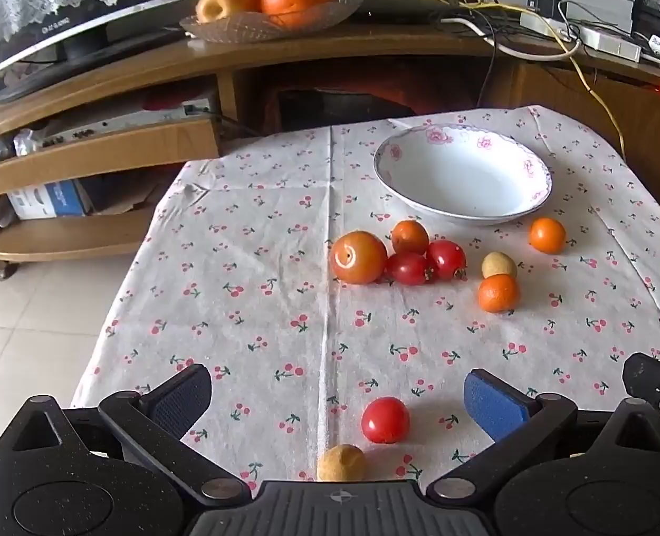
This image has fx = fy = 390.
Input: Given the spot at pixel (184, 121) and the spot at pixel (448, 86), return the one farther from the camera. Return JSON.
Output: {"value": "spot at pixel (448, 86)"}
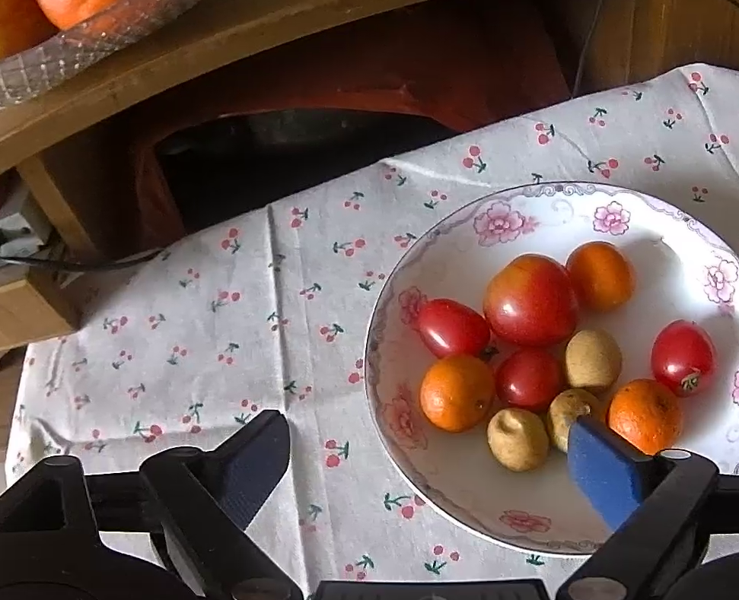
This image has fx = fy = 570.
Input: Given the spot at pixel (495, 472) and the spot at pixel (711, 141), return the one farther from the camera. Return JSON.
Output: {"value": "spot at pixel (711, 141)"}
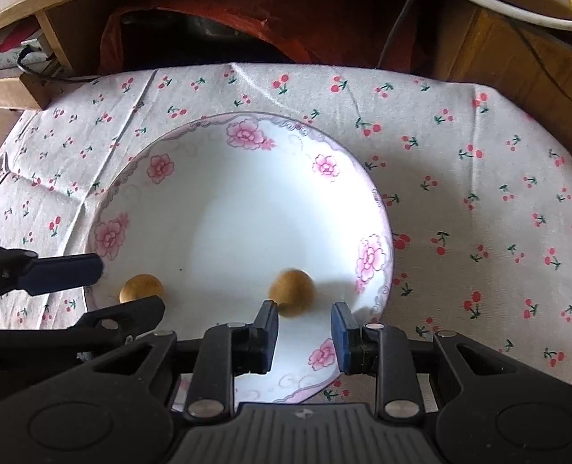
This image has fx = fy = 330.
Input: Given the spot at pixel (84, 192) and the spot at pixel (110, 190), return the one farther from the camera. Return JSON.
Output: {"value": "spot at pixel (84, 192)"}
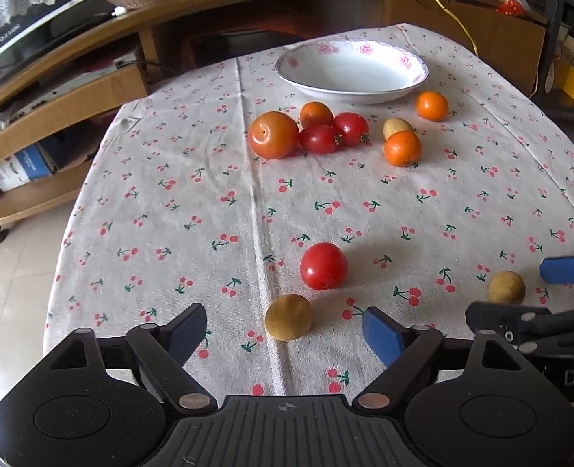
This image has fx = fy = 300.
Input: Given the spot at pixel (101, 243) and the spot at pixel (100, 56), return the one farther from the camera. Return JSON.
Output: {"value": "spot at pixel (100, 56)"}
